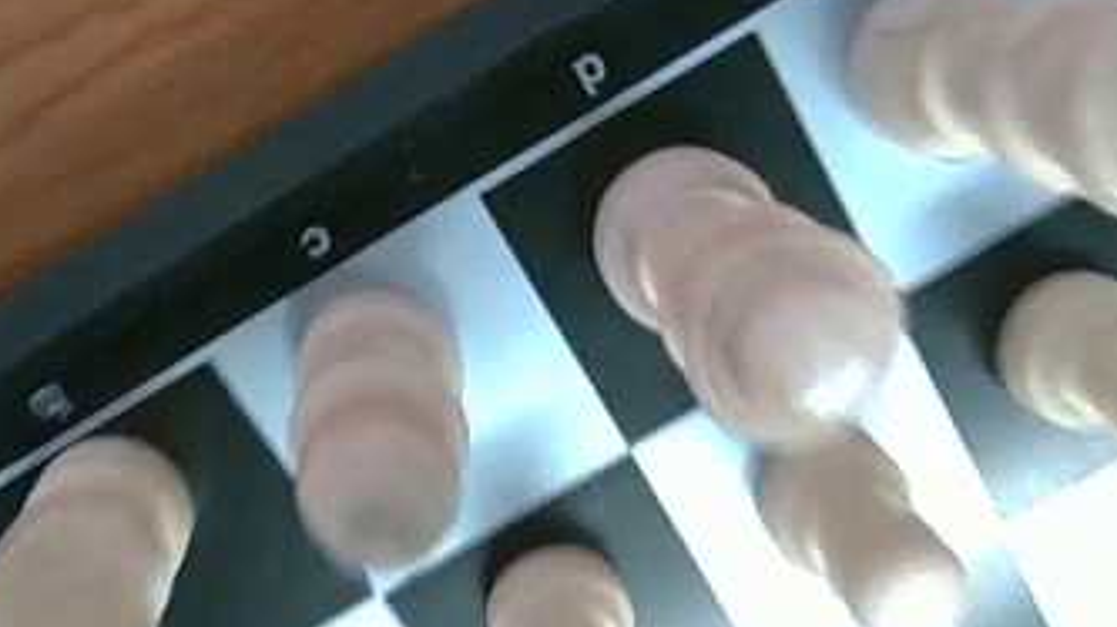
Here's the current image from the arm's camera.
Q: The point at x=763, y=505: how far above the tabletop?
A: approximately 1.6 cm
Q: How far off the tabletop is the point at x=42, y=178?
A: approximately 0.0 cm
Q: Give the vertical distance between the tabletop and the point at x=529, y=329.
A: approximately 1.5 cm
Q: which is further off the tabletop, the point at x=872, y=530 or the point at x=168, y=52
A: the point at x=872, y=530
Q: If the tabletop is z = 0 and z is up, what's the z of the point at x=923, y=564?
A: approximately 4.2 cm
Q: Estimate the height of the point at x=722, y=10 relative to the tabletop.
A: approximately 1.6 cm
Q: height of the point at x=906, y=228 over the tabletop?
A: approximately 1.6 cm
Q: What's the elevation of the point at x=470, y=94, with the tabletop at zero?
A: approximately 1.6 cm
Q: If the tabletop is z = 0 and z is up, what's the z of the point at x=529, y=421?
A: approximately 1.5 cm
